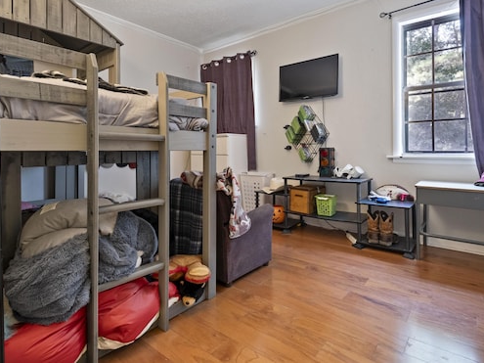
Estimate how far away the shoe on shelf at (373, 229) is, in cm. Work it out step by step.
Edges: (373, 211), (373, 243)
Real size ≈ 29.7 cm
Apparent size = 243 − 211 = 32 px
Focal length ≈ 280 px
Distance from the camera = focal length × real size ÷ apparent size = 280 × 29.7 ÷ 32 = 259.9 cm
